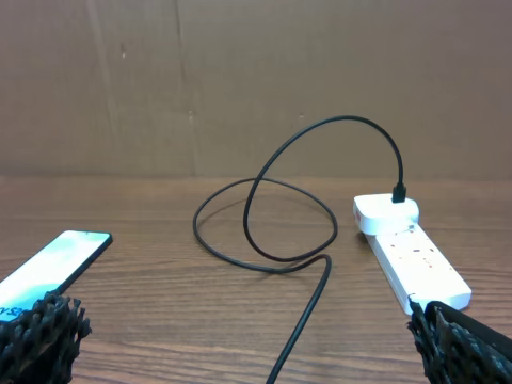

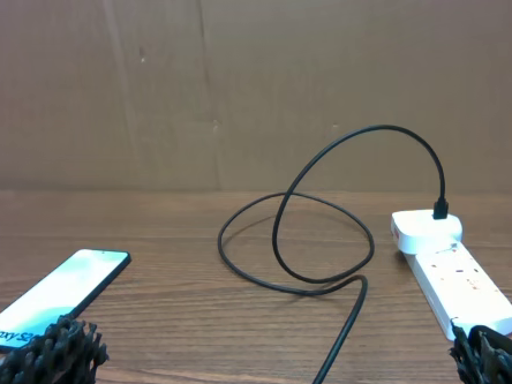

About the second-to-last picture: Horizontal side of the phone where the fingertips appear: right
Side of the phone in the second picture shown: left.
